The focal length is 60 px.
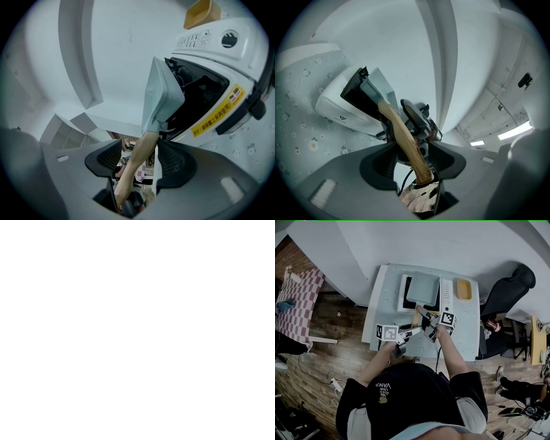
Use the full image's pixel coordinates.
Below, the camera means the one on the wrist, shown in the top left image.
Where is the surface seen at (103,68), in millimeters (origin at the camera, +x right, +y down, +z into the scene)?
(-266, -309, 408)

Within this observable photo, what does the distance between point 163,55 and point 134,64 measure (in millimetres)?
186

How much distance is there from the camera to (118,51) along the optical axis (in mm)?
316

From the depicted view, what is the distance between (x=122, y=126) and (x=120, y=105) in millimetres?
227

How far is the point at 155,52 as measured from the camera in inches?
11.92

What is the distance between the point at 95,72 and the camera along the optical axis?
43.5cm

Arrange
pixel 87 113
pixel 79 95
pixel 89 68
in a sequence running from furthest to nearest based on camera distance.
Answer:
pixel 87 113, pixel 79 95, pixel 89 68

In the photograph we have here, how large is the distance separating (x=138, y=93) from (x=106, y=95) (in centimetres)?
33.1

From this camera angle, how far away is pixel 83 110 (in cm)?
56.0

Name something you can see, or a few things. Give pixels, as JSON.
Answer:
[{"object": "handle", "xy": [144, 148]}, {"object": "stove", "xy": [215, 56]}, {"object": "pan", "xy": [161, 92]}]

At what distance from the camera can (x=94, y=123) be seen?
734 mm

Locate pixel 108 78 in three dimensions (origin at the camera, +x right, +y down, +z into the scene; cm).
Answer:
(-23.8, -24.5, 47.5)

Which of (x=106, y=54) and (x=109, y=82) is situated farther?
(x=109, y=82)

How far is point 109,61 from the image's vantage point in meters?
0.37

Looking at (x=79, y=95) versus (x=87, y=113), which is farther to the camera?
(x=87, y=113)

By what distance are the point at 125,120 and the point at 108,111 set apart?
18.5cm

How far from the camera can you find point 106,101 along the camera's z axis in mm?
675

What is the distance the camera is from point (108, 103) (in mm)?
669
